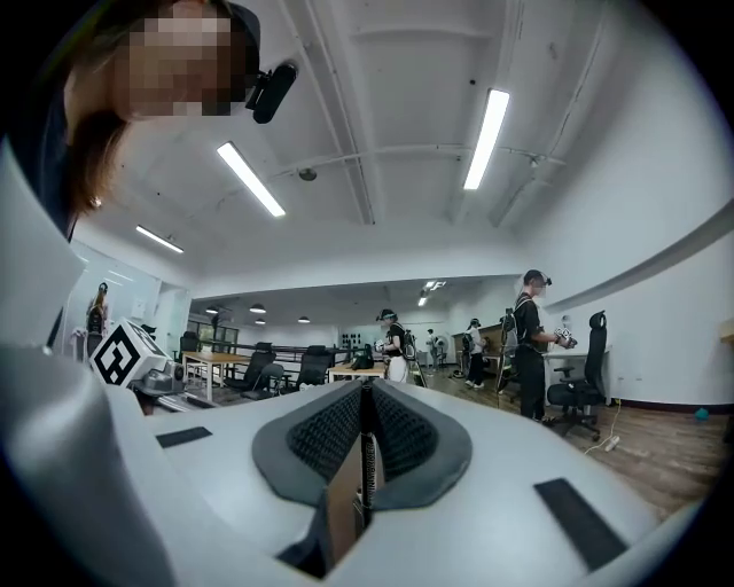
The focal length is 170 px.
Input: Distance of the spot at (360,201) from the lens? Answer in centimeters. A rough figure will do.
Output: 280cm
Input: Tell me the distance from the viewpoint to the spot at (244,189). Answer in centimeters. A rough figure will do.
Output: 240cm
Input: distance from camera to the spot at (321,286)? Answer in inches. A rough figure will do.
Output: 126in
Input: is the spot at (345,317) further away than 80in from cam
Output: Yes
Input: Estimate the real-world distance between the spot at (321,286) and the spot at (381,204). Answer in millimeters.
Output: 1833mm
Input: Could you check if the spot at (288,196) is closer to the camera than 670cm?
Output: Yes
